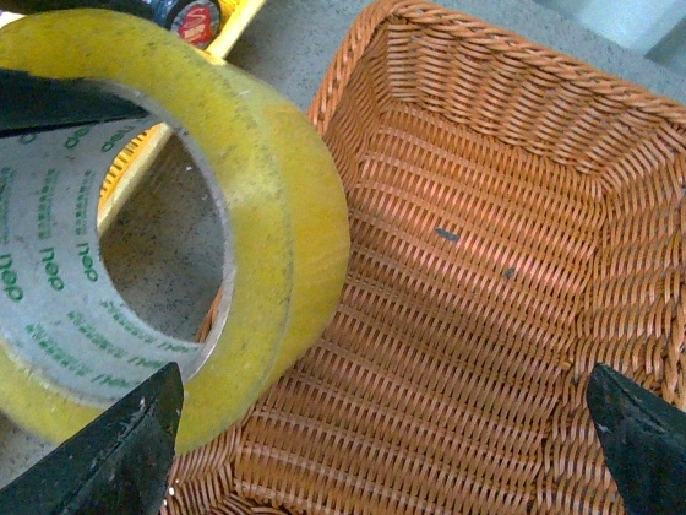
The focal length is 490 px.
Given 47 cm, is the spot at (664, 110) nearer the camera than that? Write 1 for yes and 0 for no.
1
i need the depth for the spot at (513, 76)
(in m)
Roughly 0.312 m.
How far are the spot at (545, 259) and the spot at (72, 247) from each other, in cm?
I get 27.4 cm.
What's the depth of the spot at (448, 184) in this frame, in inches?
The depth is 12.9 in.
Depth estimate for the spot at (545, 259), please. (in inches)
The camera is 12.6 in from the spot at (545, 259).
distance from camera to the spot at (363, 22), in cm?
Somewhere near 29.4 cm.
